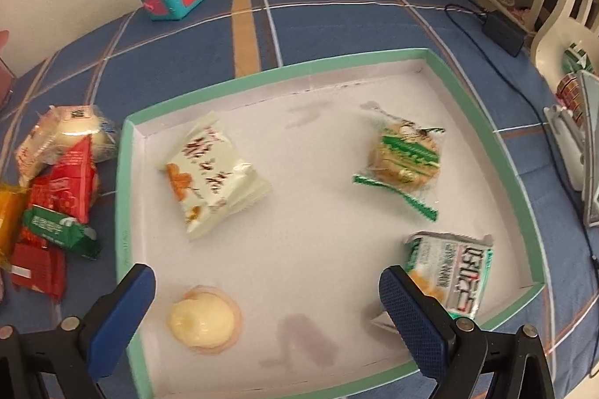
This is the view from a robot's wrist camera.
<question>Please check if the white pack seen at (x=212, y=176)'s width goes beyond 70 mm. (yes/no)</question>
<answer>No</answer>
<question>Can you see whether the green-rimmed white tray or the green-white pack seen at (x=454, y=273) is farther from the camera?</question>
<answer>The farther one is the green-rimmed white tray.</answer>
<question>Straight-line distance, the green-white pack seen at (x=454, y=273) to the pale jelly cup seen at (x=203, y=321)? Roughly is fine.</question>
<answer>They're about 145 mm apart.</answer>
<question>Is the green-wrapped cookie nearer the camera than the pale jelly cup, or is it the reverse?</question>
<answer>the pale jelly cup</answer>
